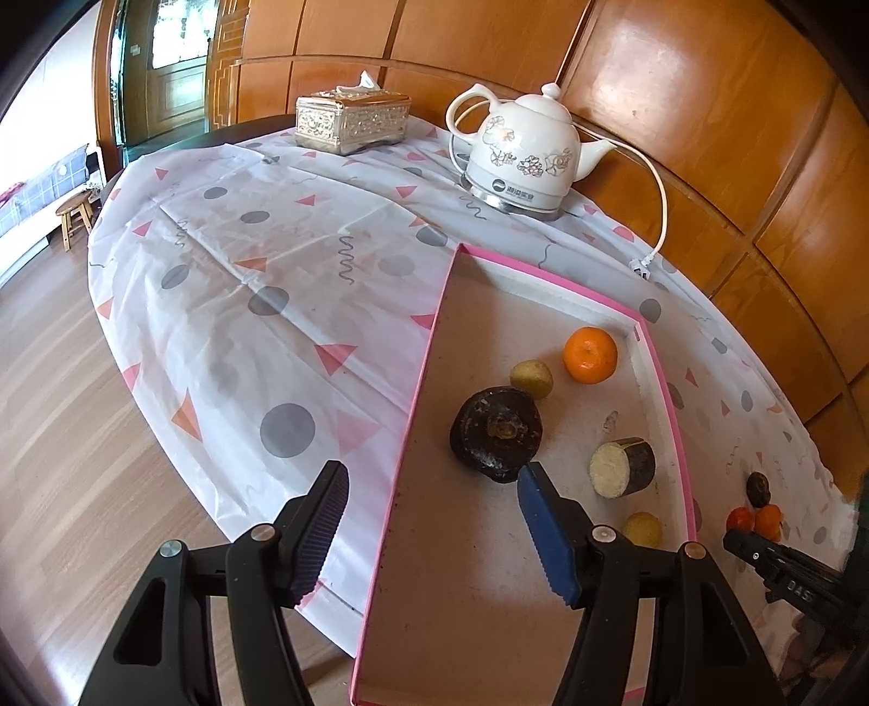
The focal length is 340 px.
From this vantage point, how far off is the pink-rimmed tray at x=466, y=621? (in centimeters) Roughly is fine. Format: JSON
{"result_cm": 12}

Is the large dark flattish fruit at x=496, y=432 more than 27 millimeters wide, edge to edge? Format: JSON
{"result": true}

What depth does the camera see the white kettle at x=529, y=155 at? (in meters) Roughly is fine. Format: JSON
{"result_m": 0.33}

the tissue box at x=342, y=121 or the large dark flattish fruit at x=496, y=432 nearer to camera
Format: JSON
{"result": "large dark flattish fruit"}

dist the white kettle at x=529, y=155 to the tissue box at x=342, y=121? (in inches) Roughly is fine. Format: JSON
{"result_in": 11}

